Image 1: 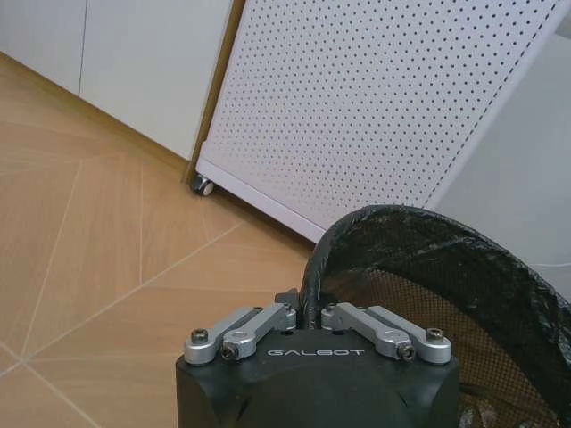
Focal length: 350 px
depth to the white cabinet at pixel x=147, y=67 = 85.5 centimeters
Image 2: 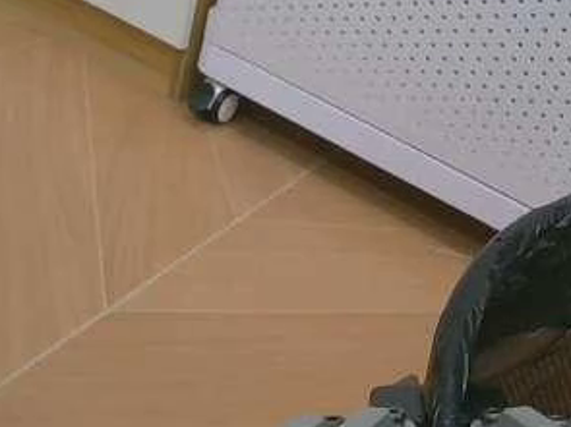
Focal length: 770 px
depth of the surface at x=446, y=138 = 82.1 centimeters
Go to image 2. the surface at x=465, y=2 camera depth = 75.3 centimeters
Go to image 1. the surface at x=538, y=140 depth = 98.4 centimeters
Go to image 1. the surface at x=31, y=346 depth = 45.4 centimeters
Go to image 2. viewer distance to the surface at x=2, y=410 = 56.8 centimeters
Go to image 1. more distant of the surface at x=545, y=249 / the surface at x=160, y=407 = the surface at x=545, y=249
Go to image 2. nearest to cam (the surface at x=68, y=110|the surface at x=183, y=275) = the surface at x=183, y=275
